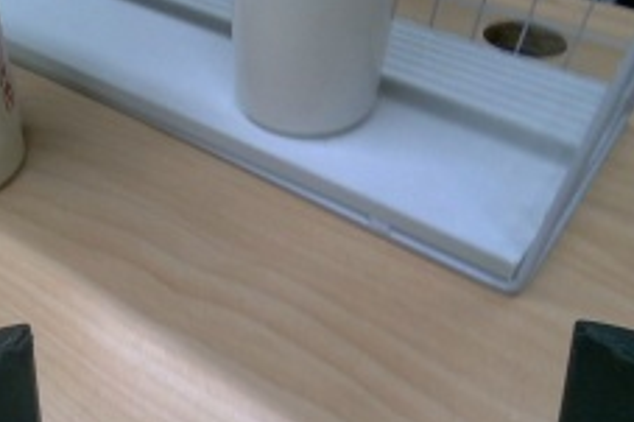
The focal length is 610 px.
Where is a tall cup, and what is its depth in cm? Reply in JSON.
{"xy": [314, 15], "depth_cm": 22.3}
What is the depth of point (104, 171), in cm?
27.4
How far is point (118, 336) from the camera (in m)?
0.213
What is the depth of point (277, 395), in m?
0.199
